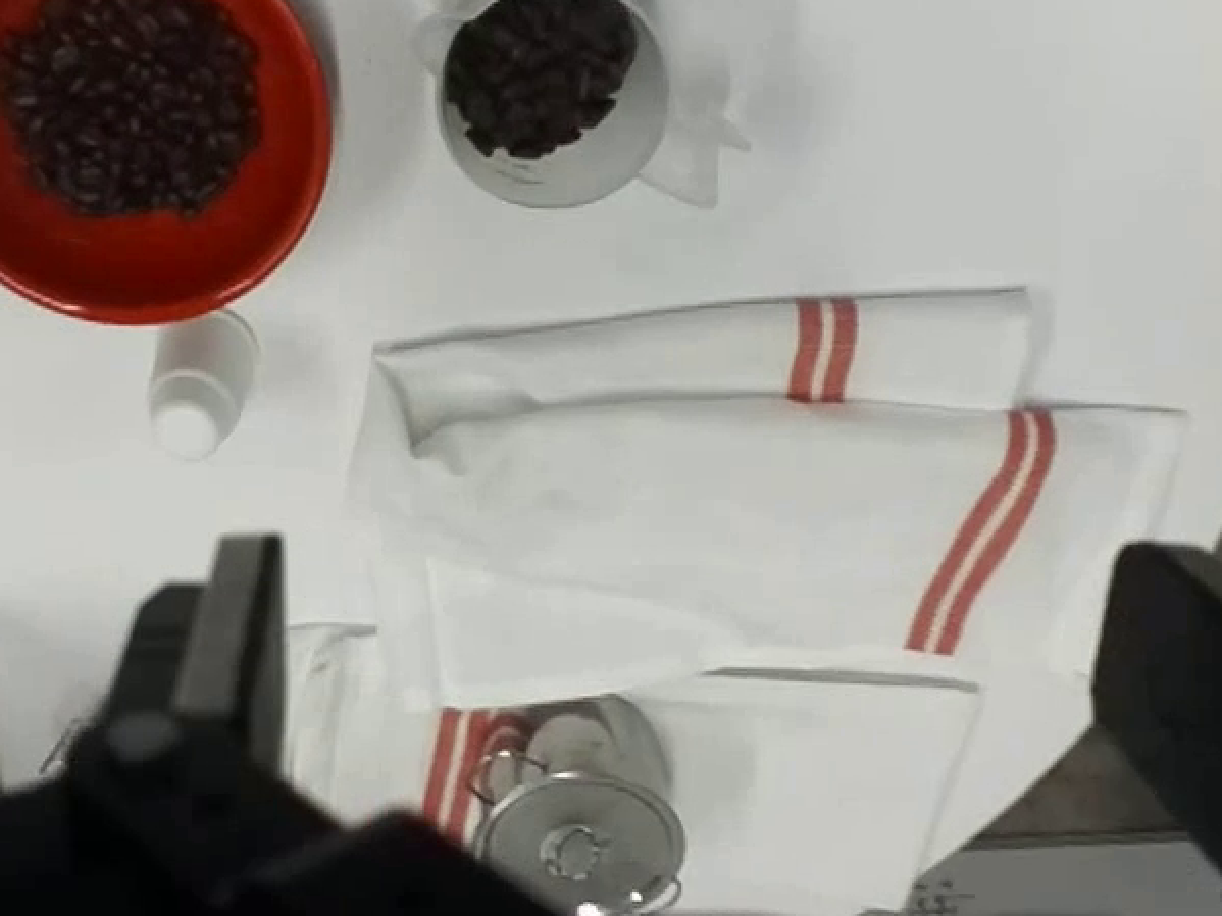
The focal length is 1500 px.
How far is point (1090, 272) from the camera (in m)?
0.64
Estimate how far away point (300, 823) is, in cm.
10.5
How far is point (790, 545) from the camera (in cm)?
68.7
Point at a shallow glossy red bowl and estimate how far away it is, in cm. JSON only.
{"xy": [135, 268], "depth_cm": 61.6}
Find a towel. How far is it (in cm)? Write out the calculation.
Location: (680, 486)
Edge pixels: (369, 519), (1169, 472)
Size in the image = √((1169 - 369)² + (519 - 472)²) = 801 px
Physical size ≈ 36.1 cm
Depth = focal length × physical size / size in the image = 1500 × 36.1 / 801 = 67.6 cm
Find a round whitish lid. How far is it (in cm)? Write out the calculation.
Location: (580, 833)
Edge pixels: (501, 800), (674, 887)
Size in the image = √((674 - 501)² + (887 - 800)²) = 194 px
Physical size ≈ 8.8 cm
Depth = focal length × physical size / size in the image = 1500 × 8.8 / 194 = 68.0 cm
